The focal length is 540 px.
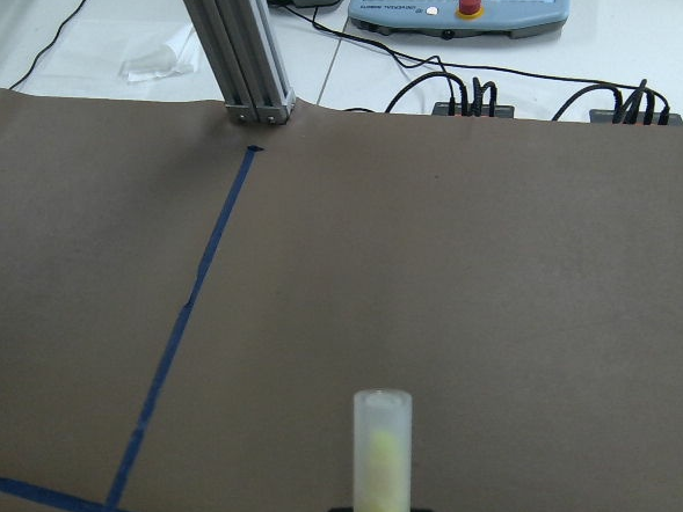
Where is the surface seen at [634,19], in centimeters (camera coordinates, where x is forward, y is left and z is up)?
(71.2, -38.9, 31.5)

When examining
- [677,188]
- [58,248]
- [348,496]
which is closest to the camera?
[348,496]

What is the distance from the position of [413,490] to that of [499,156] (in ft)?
0.97

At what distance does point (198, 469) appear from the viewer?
376 millimetres

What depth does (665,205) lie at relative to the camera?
437 mm

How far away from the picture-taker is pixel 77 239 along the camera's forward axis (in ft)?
1.67

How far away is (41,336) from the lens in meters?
0.46

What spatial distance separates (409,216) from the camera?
0.47 metres

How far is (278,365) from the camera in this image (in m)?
0.41

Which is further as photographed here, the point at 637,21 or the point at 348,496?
the point at 637,21

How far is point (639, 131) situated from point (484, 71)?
0.885 ft

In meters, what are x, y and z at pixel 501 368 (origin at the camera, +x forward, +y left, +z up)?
(0.385, -0.114, -0.081)

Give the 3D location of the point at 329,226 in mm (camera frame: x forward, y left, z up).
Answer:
(474, 10, 26)

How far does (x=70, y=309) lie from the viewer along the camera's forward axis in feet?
1.53

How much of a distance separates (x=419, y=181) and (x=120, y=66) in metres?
0.58

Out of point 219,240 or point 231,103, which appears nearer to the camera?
point 219,240

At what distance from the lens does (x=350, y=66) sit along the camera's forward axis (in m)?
0.75

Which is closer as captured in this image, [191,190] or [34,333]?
[34,333]

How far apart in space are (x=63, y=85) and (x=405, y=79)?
1.737 ft

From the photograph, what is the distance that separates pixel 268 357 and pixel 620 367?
254 millimetres

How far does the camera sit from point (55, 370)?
436mm

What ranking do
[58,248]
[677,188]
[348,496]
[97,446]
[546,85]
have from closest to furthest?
[348,496] → [97,446] → [677,188] → [58,248] → [546,85]

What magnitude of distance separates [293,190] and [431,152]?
0.14 metres
